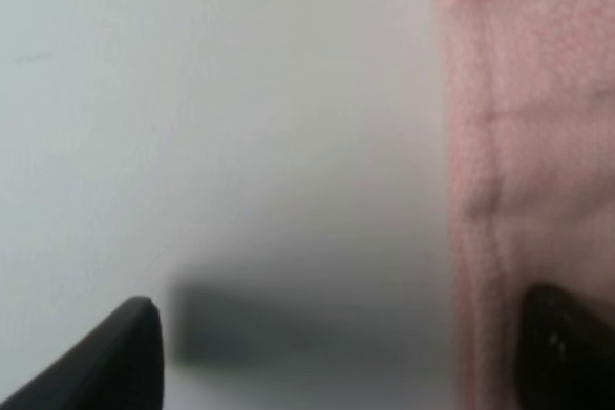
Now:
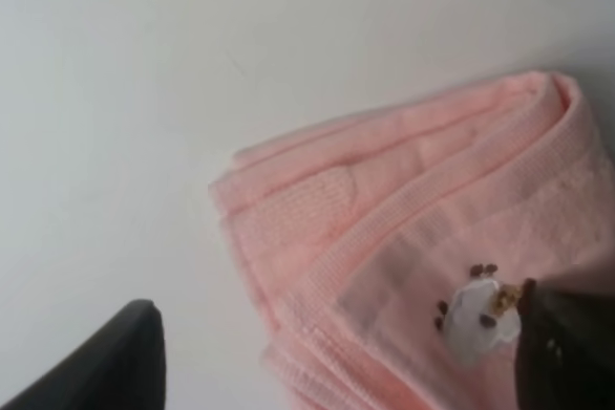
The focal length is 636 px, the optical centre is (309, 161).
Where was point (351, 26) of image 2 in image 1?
out of view
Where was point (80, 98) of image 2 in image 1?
out of view
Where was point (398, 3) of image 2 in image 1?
out of view
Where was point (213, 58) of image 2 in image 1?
out of view
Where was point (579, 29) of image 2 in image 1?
out of view
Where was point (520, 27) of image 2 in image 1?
out of view
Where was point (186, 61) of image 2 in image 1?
out of view
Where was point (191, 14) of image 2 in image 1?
out of view
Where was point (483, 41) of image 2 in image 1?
out of view
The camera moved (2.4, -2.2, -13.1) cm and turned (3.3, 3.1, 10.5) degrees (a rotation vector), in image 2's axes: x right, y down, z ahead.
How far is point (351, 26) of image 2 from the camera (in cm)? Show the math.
Match in image 1: out of view, so can't triangulate
Estimated depth ~ 20.1 cm
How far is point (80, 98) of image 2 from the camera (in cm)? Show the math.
Match in image 1: out of view, so can't triangulate
Estimated depth ~ 20.1 cm
